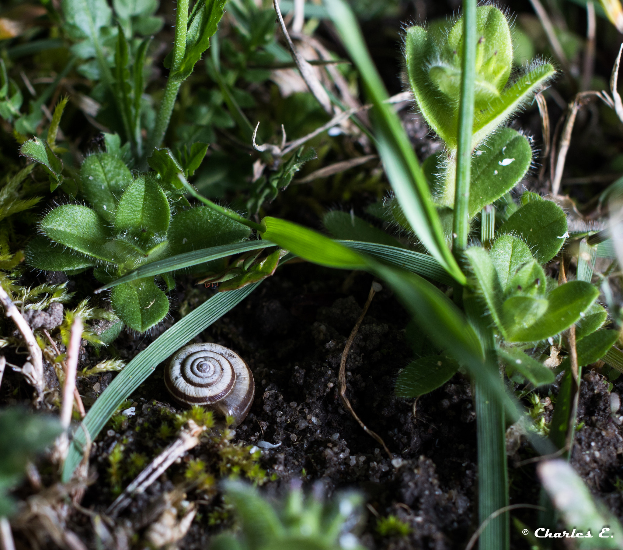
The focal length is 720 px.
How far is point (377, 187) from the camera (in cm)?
11.8
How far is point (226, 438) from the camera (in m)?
0.08
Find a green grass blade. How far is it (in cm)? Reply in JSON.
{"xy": [148, 367], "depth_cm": 8.8}
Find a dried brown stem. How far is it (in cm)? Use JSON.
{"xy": [344, 366], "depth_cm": 9.2}
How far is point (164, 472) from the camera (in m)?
0.08
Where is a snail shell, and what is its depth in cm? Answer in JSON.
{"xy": [211, 379], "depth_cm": 9.0}
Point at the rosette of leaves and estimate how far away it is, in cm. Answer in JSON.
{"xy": [129, 231], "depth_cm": 9.3}
